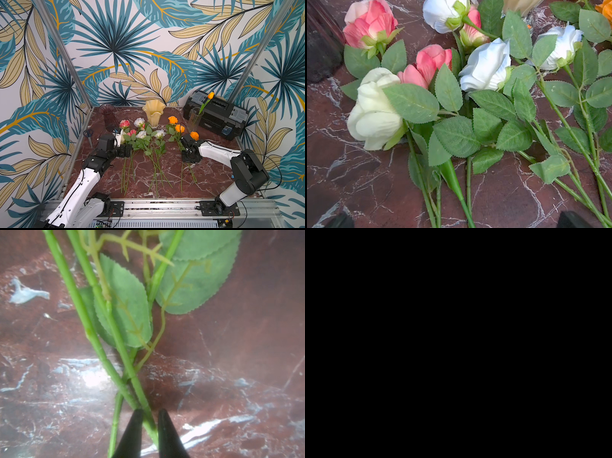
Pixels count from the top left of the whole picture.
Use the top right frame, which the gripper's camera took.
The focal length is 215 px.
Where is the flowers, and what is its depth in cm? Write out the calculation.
Position in the image: (486, 68)
Edges: (465, 65), (511, 63)
Apparent size = √((511 − 465)² + (65 − 63)²) = 46 px
Actual size ≈ 5.5 cm
Depth = focal length × actual size ÷ apparent size = 215 × 5.5 ÷ 46 = 25.7 cm
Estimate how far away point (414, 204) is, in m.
0.251
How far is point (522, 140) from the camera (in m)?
0.243
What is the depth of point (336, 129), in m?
0.276
